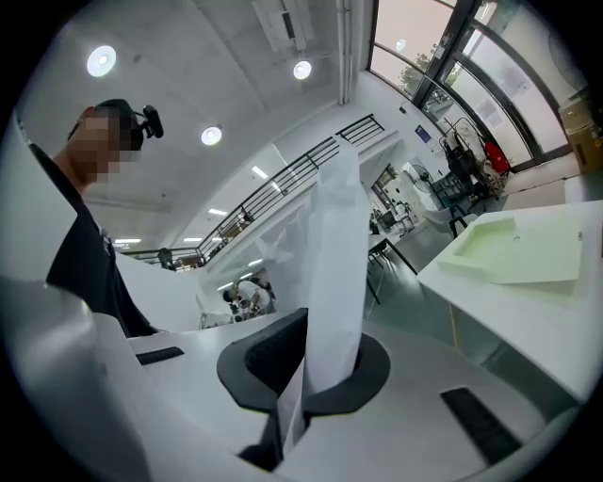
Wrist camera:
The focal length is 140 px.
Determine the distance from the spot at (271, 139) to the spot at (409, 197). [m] 4.91 m.
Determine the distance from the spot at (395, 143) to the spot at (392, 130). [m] 0.41 m.
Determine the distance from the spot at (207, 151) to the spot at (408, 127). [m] 6.21 m.
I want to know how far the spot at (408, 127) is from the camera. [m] 2.73 m.
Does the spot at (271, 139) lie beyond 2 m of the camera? Yes.
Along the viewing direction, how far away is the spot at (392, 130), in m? 3.21 m.
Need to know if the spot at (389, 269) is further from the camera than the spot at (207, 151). No.
